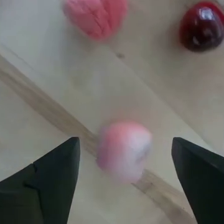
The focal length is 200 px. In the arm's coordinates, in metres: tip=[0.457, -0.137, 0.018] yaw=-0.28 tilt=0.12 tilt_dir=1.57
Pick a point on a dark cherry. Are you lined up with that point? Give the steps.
Dark cherry: at (201, 28)
Going straight down, the gripper lands at: (132, 146)
Error right in the image ~ 0.033 m
Error up in the image ~ 0.060 m
Image right, in the arm's axes = (cos(yaw), sin(yaw)) = (cos(-0.28), sin(-0.28)) = (0.961, -0.276)
Image up, in the arm's axes = (-sin(yaw), cos(yaw)) = (0.276, 0.961)
Move = error right * image right + error up * image up = 0.033 * (0.961, -0.276) + 0.060 * (0.276, 0.961) = (0.048, 0.049) m
Goal = tip + move = (0.457, -0.137) + (0.048, 0.049) = (0.505, -0.088) m
Length of the move = sqrt(0.048**2 + 0.049**2) = 0.069 m
Lined up (within 0.02 m)? 0.069 >= 0.02, so no
